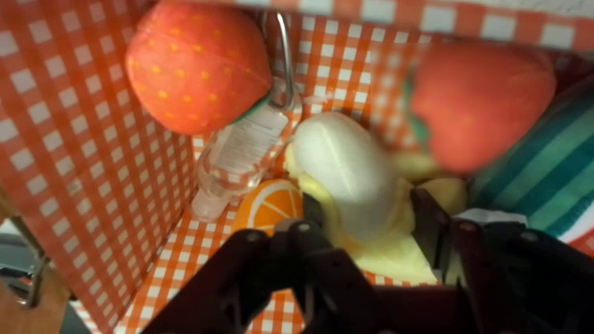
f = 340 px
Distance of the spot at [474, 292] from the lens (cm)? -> It's about 8.5 centimetres away.
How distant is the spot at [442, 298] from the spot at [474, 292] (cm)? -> I get 1.0 centimetres.
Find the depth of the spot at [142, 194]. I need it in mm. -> That's 164 millimetres.
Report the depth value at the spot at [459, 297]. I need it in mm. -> Looks like 92 millimetres.
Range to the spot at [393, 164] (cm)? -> The camera is 16.1 centimetres from the spot at [393, 164].
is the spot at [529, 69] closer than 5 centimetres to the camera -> no
